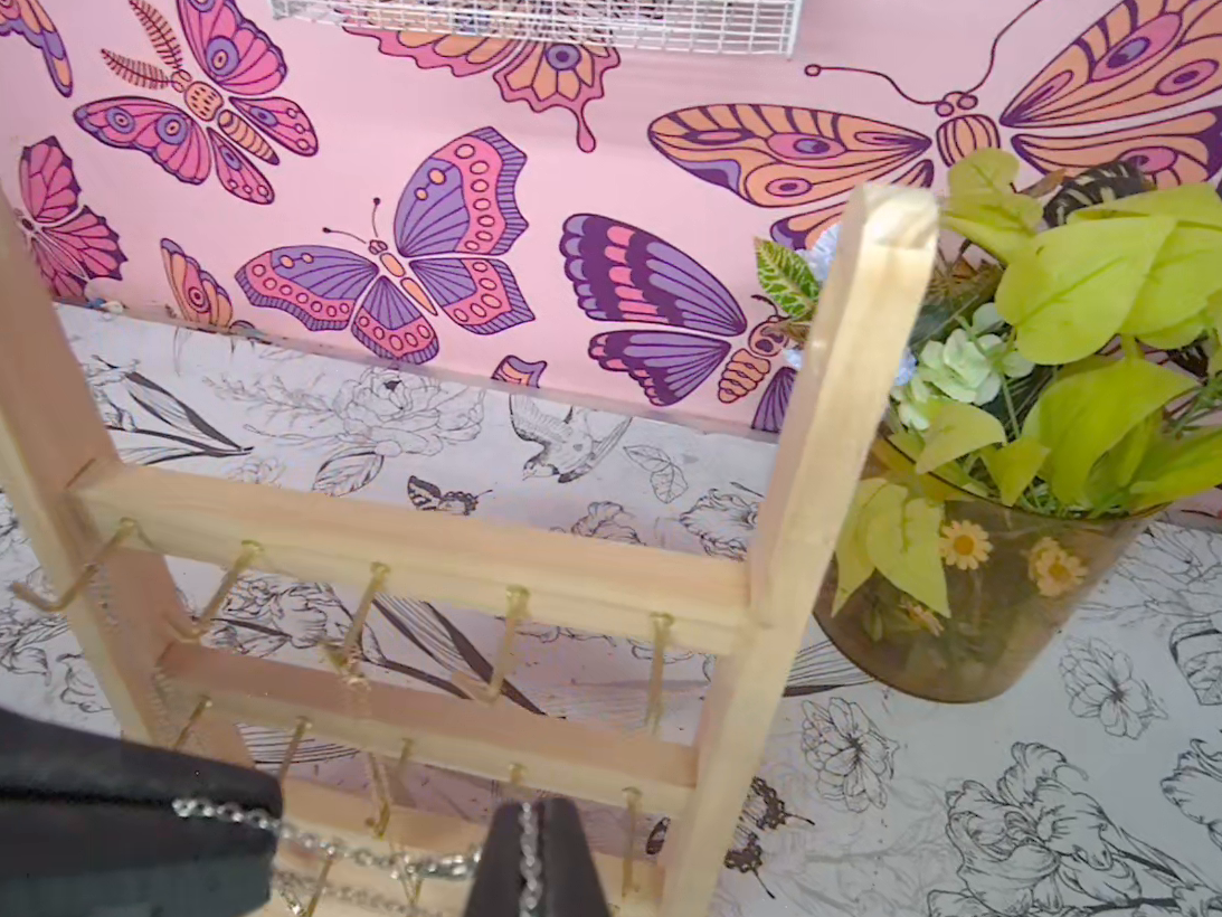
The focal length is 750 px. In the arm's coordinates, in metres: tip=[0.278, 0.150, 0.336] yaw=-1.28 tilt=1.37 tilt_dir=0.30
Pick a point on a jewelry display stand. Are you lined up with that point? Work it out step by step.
Jewelry display stand: at (430, 561)
Spot straight below the gripper: below the image
Offset right in the image ≈ -0.032 m
Offset up in the image ≈ 0.099 m
Image right, in the arm's axes = (cos(yaw), sin(yaw)) = (cos(-1.28), sin(-1.28)) = (0.287, -0.958)
Image up, in the arm's axes = (-sin(yaw), cos(yaw)) = (0.958, 0.287)
Move = offset right × image right + offset up × image up = -0.032 × (0.287, -0.958) + 0.099 × (0.958, 0.287) = (0.086, 0.059) m
New position = tip + move = (0.278, 0.150) + (0.086, 0.059) = (0.364, 0.209) m
Distance to move = √(0.086² + 0.059²) = 0.104 m
Lined up (within 0.02 m)? 0.104 ≥ 0.02, so no
